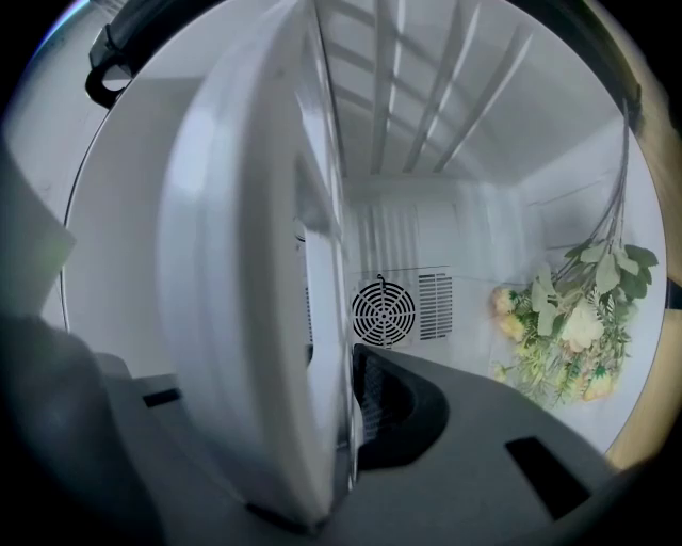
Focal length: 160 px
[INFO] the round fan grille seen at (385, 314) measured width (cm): 8
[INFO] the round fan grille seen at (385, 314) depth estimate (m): 0.19
